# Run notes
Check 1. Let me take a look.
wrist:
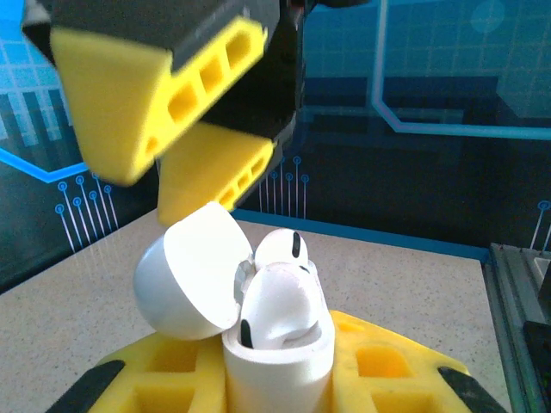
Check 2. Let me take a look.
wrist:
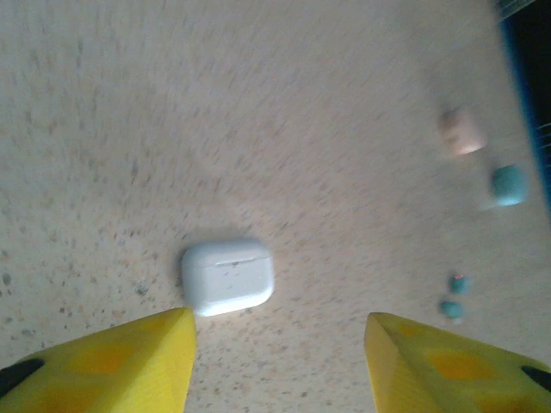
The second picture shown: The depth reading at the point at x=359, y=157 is 32 cm.
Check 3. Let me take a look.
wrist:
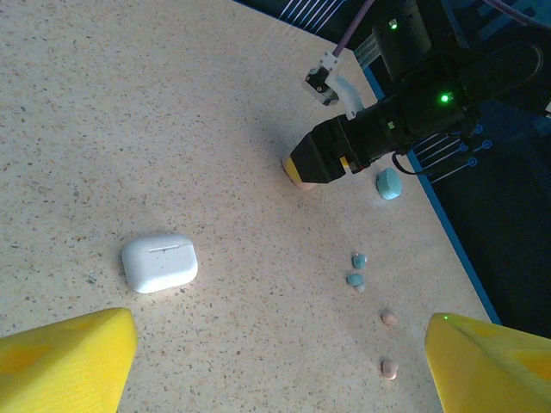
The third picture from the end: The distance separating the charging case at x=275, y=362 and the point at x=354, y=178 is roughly 65 cm.
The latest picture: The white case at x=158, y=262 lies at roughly 27 cm from the camera.
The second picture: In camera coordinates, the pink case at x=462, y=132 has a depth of 41 cm.
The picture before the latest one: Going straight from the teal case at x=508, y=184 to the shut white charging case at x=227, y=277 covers 42 cm.
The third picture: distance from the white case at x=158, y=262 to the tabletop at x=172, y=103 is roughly 20 cm
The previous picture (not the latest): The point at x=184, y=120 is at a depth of 23 cm.
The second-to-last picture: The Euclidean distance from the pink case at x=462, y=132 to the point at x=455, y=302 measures 20 cm.
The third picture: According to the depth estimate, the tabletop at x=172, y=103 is 38 cm from the camera.
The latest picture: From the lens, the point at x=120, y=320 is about 9 cm away.
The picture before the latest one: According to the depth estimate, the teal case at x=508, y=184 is 44 cm from the camera.
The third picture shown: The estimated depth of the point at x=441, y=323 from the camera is 8 cm.
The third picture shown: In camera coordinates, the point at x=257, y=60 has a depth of 53 cm.
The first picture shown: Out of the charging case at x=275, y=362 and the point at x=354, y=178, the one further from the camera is the point at x=354, y=178.
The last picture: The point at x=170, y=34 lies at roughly 43 cm from the camera.
